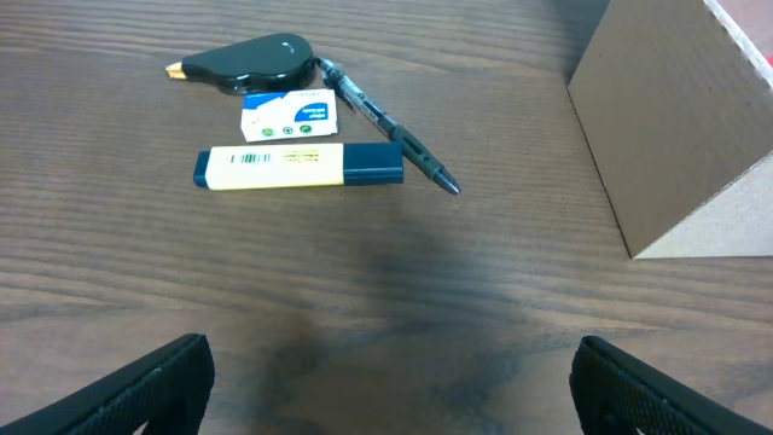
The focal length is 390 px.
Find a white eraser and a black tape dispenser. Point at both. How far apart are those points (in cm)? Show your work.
White eraser: pixel (283, 115), depth ~ 23.3 cm
Black tape dispenser: pixel (263, 64), depth ~ 25.3 cm
Difference in the image plane ~ 4.3 cm
Depth difference = 25.3 - 23.3 = 2.0 cm
Total distance = sqrt(difference in the image plane**2 + depth difference**2) = sqrt(4.3**2 + 2.0**2) = 4.7 cm
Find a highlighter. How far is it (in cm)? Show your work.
Pixel: (256, 167)
Opposite edges: (195, 169), (401, 162)
Size in pixels = sqrt((401 - 195)**2 + (169 - 162)**2) = 206 px
Actual size ~ 11.3 cm
Depth = focal length * actual size / size in pixels = 390 * 11.3 / 206 = 21.4 cm
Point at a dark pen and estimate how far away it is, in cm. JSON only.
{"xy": [339, 82], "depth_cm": 25.9}
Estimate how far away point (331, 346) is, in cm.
18.2
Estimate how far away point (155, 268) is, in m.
0.198
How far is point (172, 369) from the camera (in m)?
0.079
